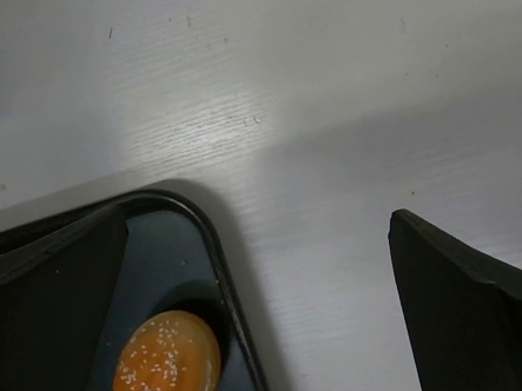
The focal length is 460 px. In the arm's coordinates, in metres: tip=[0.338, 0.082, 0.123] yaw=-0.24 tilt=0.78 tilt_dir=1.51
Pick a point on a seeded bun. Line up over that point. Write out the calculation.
Seeded bun: at (165, 375)
Going straight down, the gripper lands at: (299, 175)
Error right in the image ≈ -0.063 m
Error up in the image ≈ -0.098 m
Image right, in the arm's axes = (cos(yaw), sin(yaw)) = (cos(-0.24), sin(-0.24)) = (0.971, -0.238)
Image up, in the arm's axes = (-sin(yaw), cos(yaw)) = (0.238, 0.971)
Move = error right × image right + error up × image up = -0.063 × (0.971, -0.238) + (-0.098) × (0.238, 0.971) = (-0.084, -0.080) m
New position = tip + move = (0.338, 0.082) + (-0.084, -0.080) = (0.254, 0.002) m
Distance to move = √((-0.084)² + (-0.080)²) = 0.116 m
Lined up to begin with (within 0.02 m)? 0.116 ≥ 0.02, so no
